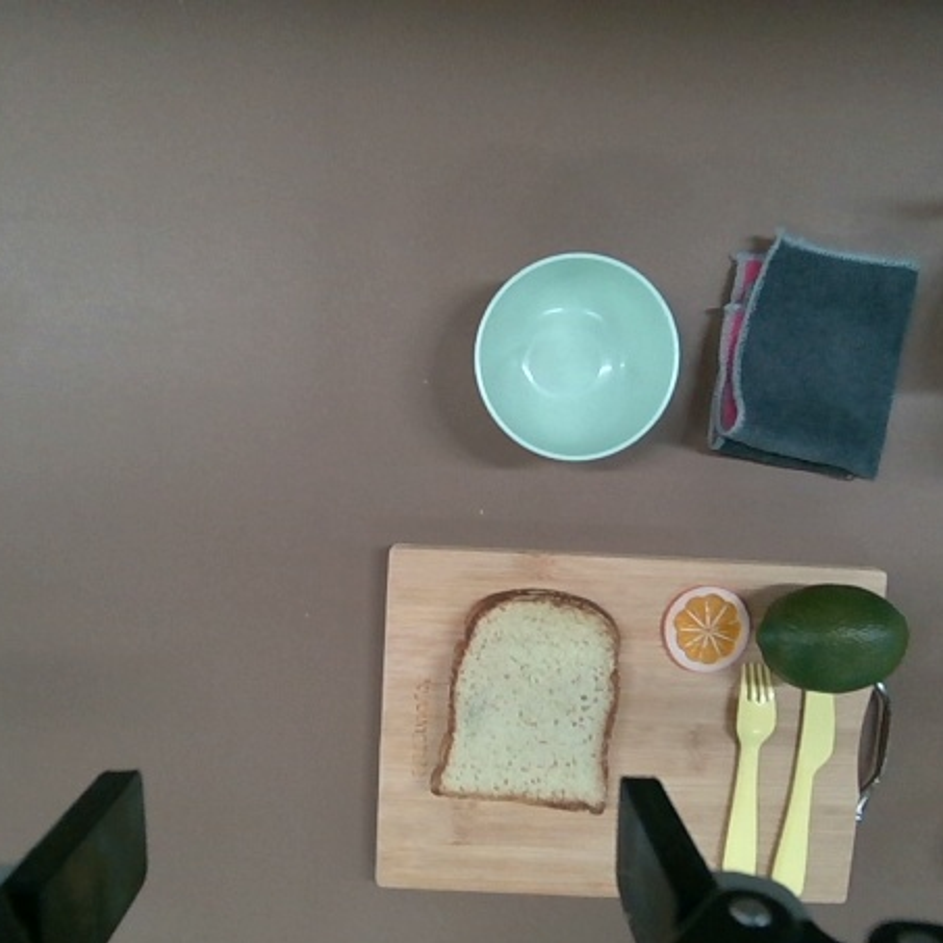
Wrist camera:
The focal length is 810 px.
### Along the approach axis only, how far from the fingertips to the wooden cutting board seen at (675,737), in inches? Just the number.
14.2

### How far past the fingertips, in the pointing direction, is the orange slice, in inches? Just the number.
14.0

### How far is the orange slice laterally from where the fingertips are, in inches? Just the number. Positive means left.
-7.4

### how far do I still have to push forward to be even with the yellow fork seen at (754,687)
I need it in inches. Just the number.
13.9

### Is the wooden cutting board on the gripper's right or left side?
right

